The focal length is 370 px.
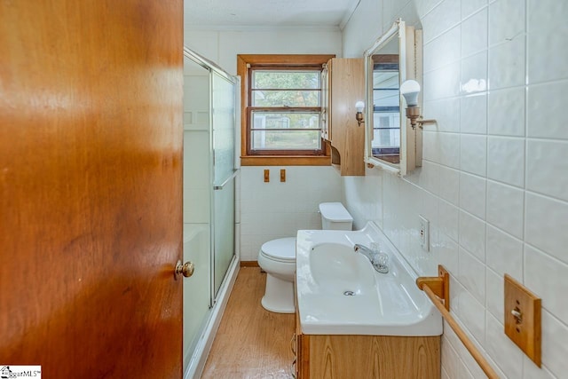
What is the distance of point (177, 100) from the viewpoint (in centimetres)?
107

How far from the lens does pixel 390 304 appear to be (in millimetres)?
1328

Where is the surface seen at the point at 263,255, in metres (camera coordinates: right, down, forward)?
(-0.15, 0.48, 2.68)

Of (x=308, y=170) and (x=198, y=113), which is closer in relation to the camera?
(x=198, y=113)

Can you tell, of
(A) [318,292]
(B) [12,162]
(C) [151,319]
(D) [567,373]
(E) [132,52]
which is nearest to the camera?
(B) [12,162]

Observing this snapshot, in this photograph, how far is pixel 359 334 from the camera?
1.18 metres

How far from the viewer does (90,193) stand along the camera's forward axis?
0.62 m

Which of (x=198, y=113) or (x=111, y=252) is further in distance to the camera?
(x=198, y=113)

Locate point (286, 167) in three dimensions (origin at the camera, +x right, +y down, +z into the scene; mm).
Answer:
(20, -203, 3346)

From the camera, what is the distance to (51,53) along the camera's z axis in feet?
1.68

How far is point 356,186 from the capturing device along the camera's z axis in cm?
265

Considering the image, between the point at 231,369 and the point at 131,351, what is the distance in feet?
4.48

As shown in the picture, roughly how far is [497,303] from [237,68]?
9.47ft

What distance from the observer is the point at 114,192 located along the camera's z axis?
70 centimetres

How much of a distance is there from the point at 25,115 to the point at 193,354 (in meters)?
1.78

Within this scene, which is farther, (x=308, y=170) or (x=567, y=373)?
(x=308, y=170)

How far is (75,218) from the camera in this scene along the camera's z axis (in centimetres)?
58

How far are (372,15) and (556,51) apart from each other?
1646 millimetres

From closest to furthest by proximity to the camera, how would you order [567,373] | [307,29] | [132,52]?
1. [567,373]
2. [132,52]
3. [307,29]

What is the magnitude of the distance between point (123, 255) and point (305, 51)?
2.89m

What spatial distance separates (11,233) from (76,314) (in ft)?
0.64

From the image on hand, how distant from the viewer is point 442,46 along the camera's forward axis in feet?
3.82

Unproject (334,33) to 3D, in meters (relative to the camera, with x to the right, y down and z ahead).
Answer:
(0.44, -1.38, 3.24)
